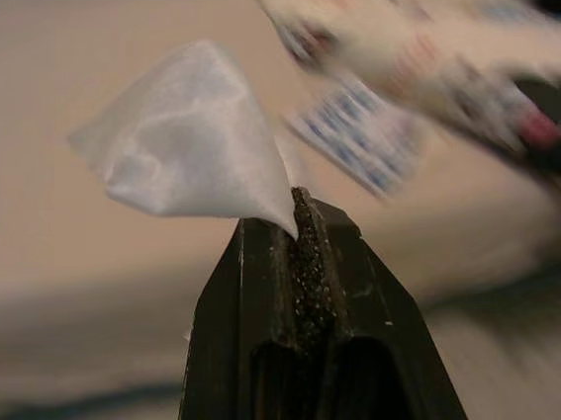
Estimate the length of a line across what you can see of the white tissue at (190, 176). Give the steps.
Physical span ≈ 3.1 cm
Endpoints: (146, 211), (265, 121)
Apparent span = √((265 − 146)² + (211 − 121)²) = 149 px
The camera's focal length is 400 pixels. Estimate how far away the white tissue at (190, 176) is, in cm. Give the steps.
Distance = focal length × physical span ÷ apparent span = 400 × 3.1 ÷ 149 = 8.3 cm
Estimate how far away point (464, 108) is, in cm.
61.6
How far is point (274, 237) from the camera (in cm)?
7.5
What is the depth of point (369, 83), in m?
0.71
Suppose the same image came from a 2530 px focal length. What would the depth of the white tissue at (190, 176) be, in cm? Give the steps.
Distance = focal length × physical span ÷ apparent span = 2530 × 3.1 ÷ 149 = 52.6 cm
